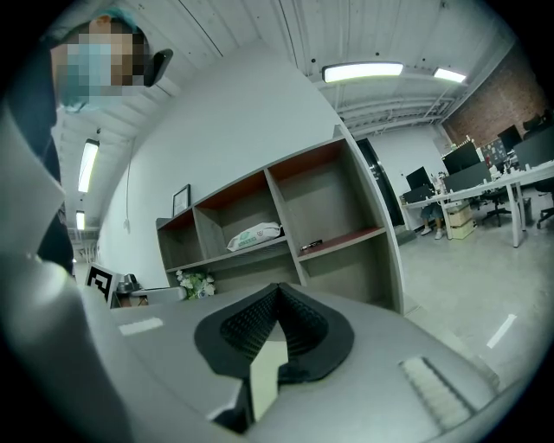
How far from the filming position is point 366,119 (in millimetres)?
2178

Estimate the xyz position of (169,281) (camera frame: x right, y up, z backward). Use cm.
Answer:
(-52.5, -29.7, -48.1)

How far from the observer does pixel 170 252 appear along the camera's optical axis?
1.773 ft

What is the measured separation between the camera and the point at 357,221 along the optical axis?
0.413m

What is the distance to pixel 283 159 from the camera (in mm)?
356

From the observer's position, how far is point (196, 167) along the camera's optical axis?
63.2 centimetres

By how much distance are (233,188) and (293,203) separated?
21.9cm

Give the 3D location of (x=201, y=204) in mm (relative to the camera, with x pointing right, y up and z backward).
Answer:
(-294, 57, -449)

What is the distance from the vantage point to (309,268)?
452 mm

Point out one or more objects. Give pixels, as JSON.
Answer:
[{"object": "cream strip", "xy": [263, 371]}]

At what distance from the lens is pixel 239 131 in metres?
0.570

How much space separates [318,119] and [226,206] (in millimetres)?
553

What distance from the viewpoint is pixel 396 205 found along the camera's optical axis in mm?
2412

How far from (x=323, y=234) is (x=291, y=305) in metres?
0.392

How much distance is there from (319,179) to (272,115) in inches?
15.85

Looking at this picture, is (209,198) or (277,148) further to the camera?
(277,148)

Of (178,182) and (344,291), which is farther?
(178,182)
